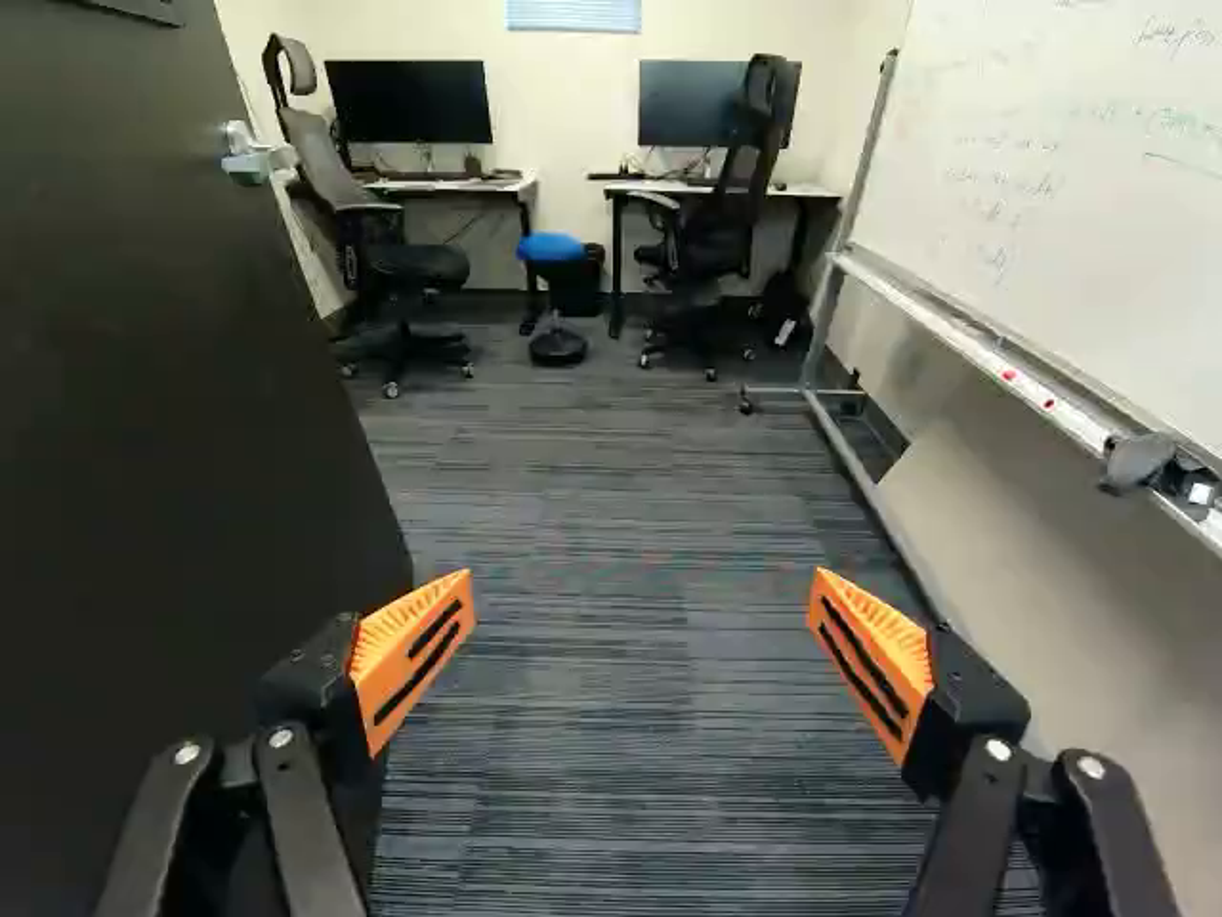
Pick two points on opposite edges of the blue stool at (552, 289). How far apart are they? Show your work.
Real size ≈ 61.9 cm
Edge pixels: (552, 234), (552, 365)
Apparent size = 365 − 234 = 131 px
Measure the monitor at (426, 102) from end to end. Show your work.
Real size ≈ 81.0 cm
Edge pixels: (335, 102), (487, 102)
Apparent size = 487 − 335 = 152 px
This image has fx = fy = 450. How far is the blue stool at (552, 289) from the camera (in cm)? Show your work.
Distance from the camera = focal length × real size / apparent size = 450 × 61.9 / 131 = 212.6 cm
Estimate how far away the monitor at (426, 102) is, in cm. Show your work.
Distance from the camera = focal length × real size / apparent size = 450 × 81.0 / 152 = 239.8 cm
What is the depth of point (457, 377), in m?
2.315
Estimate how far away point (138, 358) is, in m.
0.425
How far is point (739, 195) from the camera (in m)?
1.960
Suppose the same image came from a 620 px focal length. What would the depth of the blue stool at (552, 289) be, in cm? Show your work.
Distance from the camera = focal length × real size / apparent size = 620 × 61.9 / 131 = 293.0 cm
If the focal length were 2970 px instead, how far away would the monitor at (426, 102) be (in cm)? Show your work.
Distance from the camera = focal length × real size / apparent size = 2970 × 81.0 / 152 = 1582.7 cm
